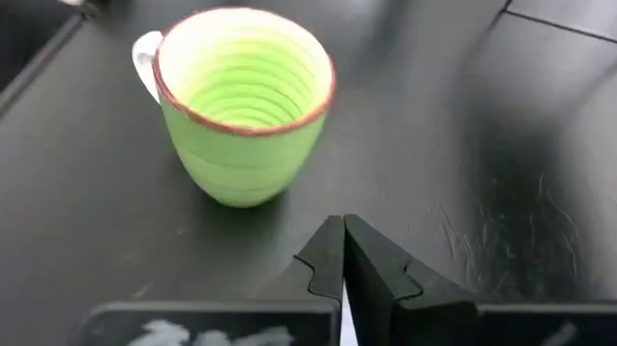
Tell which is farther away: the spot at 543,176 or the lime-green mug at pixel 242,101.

The spot at 543,176

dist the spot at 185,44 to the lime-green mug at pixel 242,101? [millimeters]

62 millimetres

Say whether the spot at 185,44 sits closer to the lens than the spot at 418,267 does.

No

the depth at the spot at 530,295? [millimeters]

247 millimetres

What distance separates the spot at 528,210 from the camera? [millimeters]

286 millimetres

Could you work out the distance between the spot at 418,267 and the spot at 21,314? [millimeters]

227 millimetres

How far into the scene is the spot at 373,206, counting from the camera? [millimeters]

262 millimetres

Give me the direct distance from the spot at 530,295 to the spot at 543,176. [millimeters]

117 millimetres

